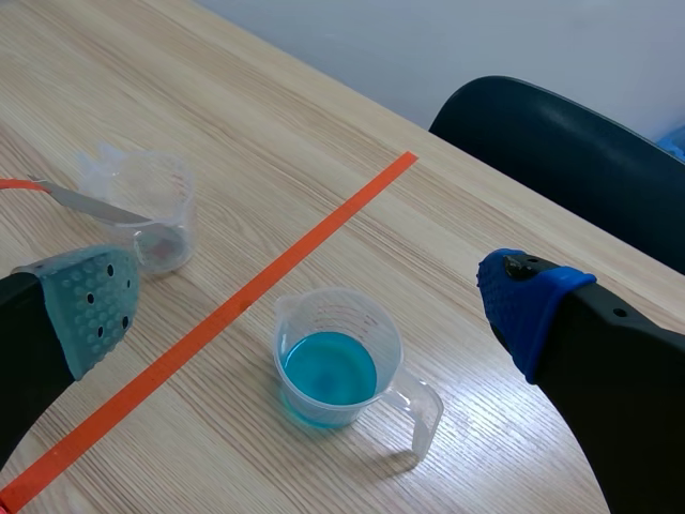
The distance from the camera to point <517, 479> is 342 millimeters.
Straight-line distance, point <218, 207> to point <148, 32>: 403 millimeters.
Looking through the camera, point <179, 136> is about 529 millimeters away.
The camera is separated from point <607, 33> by 1171 millimeters.
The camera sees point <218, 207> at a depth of 469 millimeters.
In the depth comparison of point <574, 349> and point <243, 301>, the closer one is point <574, 349>.
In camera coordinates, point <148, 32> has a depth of 666 millimeters.
